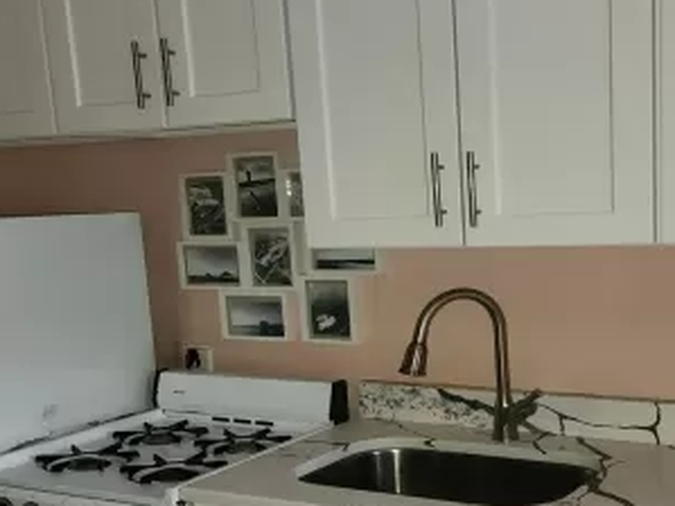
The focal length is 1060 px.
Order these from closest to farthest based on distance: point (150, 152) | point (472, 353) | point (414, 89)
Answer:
point (414, 89) → point (472, 353) → point (150, 152)

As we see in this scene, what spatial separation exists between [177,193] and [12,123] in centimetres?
50

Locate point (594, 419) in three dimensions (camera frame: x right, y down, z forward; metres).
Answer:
(0.62, 0.40, 2.51)

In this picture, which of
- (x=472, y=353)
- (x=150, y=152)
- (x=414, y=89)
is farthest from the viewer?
(x=150, y=152)

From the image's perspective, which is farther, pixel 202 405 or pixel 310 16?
pixel 202 405

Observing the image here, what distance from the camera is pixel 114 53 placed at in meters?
2.75

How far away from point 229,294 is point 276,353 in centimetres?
22

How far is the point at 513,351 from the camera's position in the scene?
2.67 metres

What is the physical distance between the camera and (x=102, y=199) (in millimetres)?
3356

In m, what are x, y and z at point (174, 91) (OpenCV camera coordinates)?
(-0.40, -0.39, 2.67)

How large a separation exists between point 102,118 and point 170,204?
18.6 inches

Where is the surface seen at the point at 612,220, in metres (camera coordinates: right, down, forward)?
(0.55, -0.06, 2.10)

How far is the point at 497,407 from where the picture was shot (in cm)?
253

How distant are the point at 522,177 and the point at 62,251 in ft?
4.46

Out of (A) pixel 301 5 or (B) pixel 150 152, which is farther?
(B) pixel 150 152

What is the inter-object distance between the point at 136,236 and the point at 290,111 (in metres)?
0.89

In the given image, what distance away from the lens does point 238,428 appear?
2.96m

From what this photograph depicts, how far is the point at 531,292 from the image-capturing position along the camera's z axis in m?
2.63

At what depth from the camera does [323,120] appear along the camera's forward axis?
2423 mm

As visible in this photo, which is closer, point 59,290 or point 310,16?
point 310,16

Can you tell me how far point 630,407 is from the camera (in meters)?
2.46

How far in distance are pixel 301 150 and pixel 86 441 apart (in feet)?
3.48

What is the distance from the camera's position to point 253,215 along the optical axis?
3023 mm
